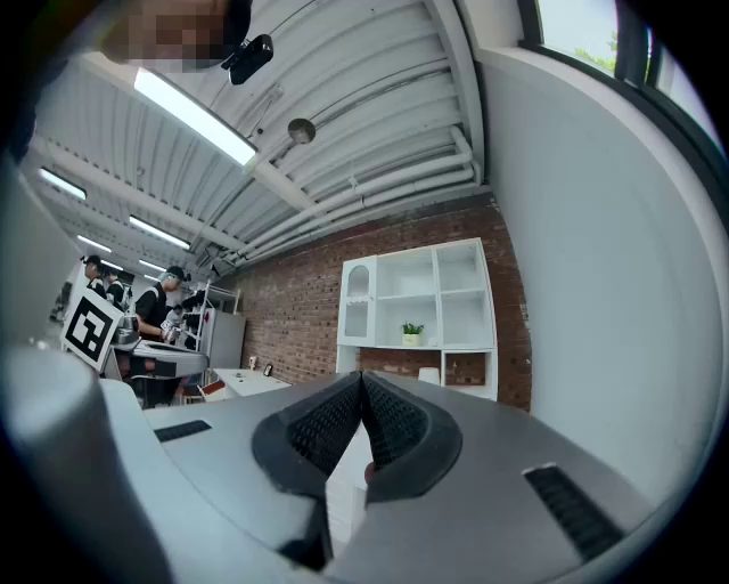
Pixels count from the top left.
Q: Please report the distance between the lens and point (509, 202).
(A) 96 cm
(B) 140 cm
A: A
Q: Need the farther of point (390, 353) and point (244, 362) from the camera.
(A) point (390, 353)
(B) point (244, 362)
A: B
Q: Is point (219, 289) farther from the camera than point (264, 216)?
(A) Yes
(B) No
A: A
Q: What's the 3D distance point (264, 216) to point (509, 202)?
(A) 937 cm
(B) 161 cm
(C) 521 cm
(D) 290 cm
A: D
Q: Which of the two, point (519, 288) or point (246, 213), is further from the camera?
(A) point (519, 288)
(B) point (246, 213)
A: B
Q: how far point (244, 362) from point (246, 213)
(A) 488 cm
(B) 1034 cm
(C) 2188 cm
(D) 231 cm
A: D
